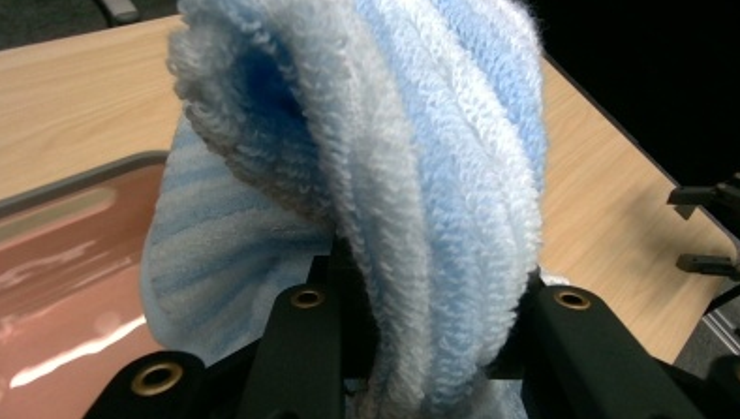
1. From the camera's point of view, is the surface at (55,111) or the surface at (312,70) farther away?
The surface at (55,111) is more distant.
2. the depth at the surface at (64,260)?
Approximately 28.9 cm.
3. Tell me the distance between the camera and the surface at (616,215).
Depth: 48.1 cm.
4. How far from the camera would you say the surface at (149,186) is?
It's about 28.6 cm away.
